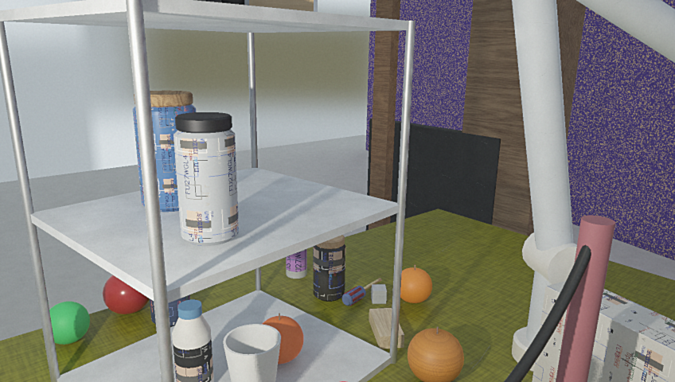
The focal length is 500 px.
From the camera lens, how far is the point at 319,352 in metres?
0.768

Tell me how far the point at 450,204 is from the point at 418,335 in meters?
1.396

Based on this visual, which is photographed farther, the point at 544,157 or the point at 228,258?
the point at 544,157

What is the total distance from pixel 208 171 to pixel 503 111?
1.526 metres

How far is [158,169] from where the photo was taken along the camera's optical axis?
0.626 meters

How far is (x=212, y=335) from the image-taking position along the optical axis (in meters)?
0.808

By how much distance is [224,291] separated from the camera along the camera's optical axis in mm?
978

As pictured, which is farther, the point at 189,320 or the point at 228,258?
the point at 189,320

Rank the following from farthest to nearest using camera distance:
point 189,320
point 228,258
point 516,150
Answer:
1. point 516,150
2. point 189,320
3. point 228,258

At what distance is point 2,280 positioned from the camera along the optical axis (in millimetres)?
2453

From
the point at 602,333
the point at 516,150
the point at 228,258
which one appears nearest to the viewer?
the point at 228,258

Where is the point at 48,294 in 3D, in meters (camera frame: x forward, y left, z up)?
(2.327, 1.348, -0.482)

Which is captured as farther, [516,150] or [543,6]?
[516,150]

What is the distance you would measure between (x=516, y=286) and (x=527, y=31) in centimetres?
57.9

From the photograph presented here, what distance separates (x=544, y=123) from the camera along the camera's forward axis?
2.123 ft

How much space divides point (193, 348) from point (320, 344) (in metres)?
0.220

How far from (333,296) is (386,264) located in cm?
21.5

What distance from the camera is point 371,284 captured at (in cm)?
98.3

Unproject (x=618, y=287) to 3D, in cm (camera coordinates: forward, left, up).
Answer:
(102.2, -57.6, -19.8)

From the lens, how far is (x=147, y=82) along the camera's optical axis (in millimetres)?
381

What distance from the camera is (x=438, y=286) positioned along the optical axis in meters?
1.013

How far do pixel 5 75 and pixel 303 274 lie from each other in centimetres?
64.2

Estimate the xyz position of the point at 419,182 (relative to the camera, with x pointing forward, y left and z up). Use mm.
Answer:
(2172, -356, 36)
